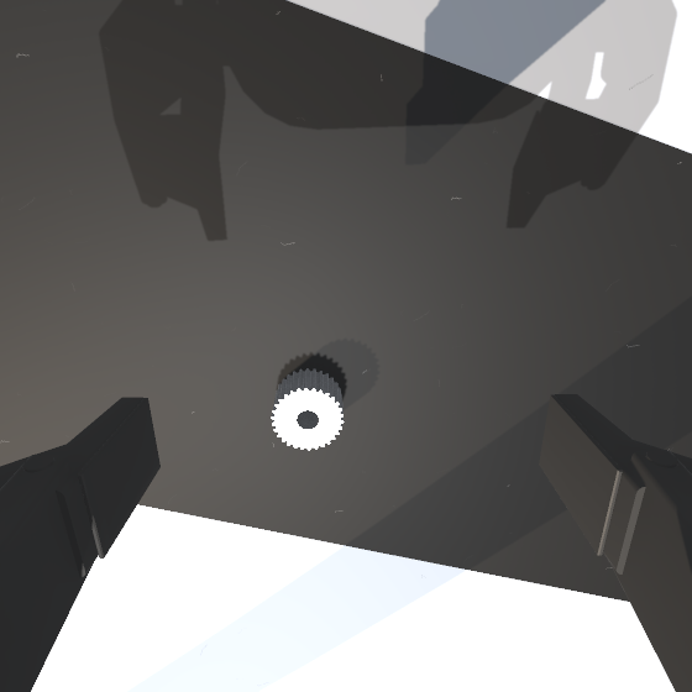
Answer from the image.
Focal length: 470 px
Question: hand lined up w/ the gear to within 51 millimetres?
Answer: yep

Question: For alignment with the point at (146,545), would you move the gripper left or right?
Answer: left

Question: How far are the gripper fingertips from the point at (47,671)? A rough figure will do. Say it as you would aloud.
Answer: two hundred eighty-one millimetres

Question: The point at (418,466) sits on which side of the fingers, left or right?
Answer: right

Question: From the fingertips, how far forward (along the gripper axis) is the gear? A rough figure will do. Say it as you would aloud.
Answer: sixty-nine millimetres

